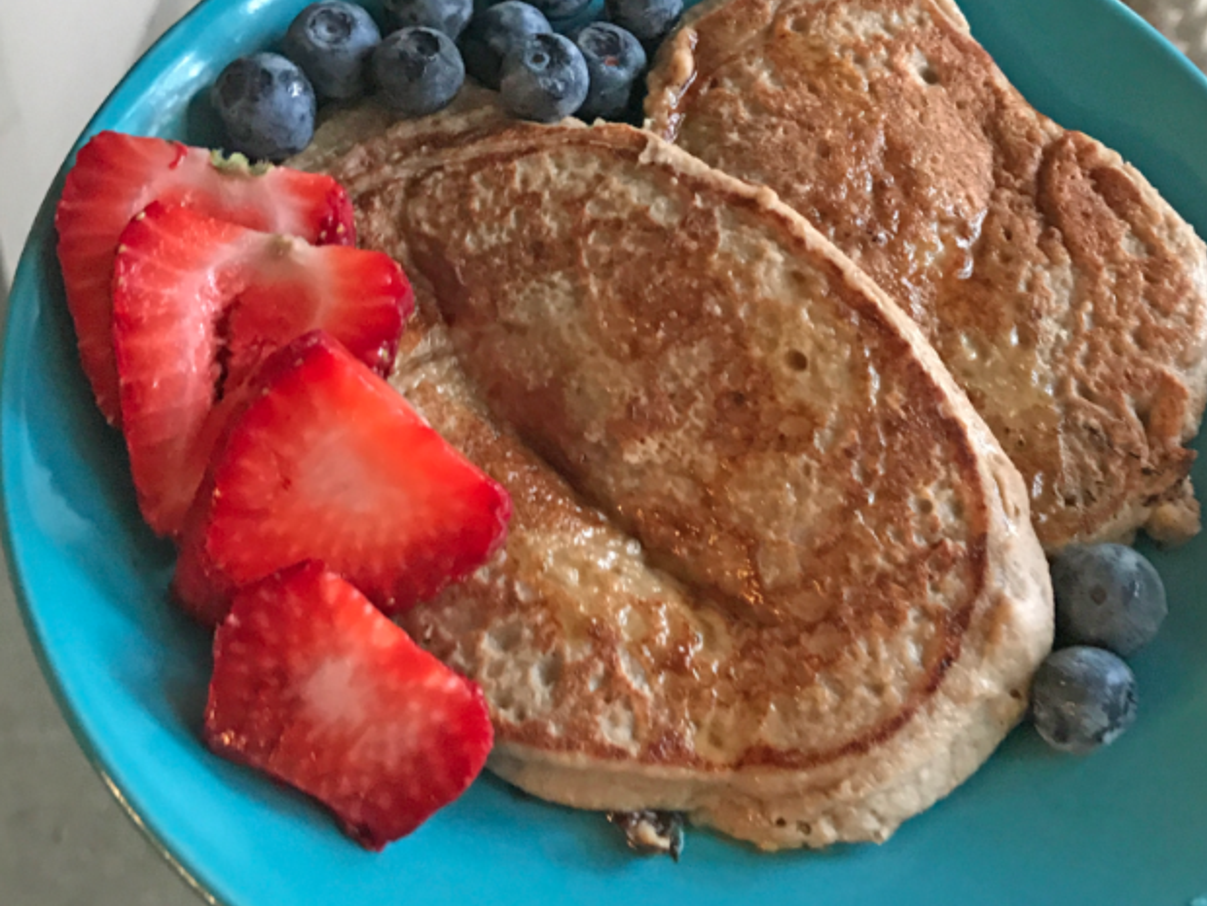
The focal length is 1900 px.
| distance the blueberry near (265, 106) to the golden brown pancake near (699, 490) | 8.4 centimeters |
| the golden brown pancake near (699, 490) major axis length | 11.6 centimeters |
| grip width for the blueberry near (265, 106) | 1.6 centimeters |
